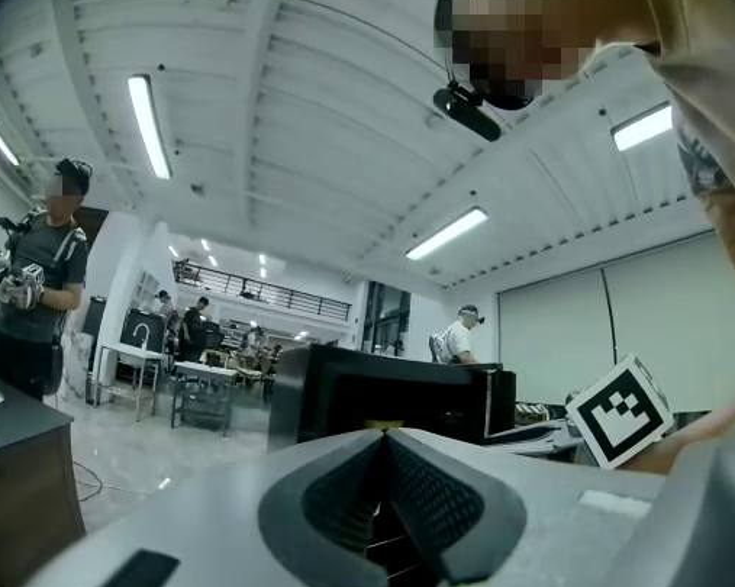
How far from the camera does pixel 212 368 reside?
7.969 ft

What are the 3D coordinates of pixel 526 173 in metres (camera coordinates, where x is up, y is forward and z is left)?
(1.251, 1.749, -1.554)

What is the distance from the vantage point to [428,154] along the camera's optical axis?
6.170 ft

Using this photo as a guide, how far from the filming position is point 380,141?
1.840 m

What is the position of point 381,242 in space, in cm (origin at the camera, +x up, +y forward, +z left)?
(73.2, 312.0, -20.2)

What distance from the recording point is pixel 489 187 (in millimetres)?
2053

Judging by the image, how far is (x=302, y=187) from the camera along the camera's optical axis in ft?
8.277

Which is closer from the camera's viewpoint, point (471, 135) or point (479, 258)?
point (471, 135)

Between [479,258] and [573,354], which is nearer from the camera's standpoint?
[573,354]

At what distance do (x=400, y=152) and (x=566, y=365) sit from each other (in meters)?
3.455

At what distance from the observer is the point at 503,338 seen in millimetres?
3303

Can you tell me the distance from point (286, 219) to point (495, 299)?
3677 mm

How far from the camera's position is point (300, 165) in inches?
87.27

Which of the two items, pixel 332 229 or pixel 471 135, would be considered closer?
pixel 471 135

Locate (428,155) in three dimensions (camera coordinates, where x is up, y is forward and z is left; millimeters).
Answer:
(1333, 1893, -557)

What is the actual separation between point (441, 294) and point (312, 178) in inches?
131.23

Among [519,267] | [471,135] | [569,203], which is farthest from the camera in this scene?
[519,267]

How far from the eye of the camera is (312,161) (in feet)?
7.056

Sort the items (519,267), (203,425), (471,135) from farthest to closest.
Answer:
(519,267)
(203,425)
(471,135)

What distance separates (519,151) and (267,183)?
267.9cm

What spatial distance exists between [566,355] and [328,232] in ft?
13.143

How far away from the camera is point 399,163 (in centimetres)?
203.5

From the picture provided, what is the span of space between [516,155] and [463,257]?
6.655ft
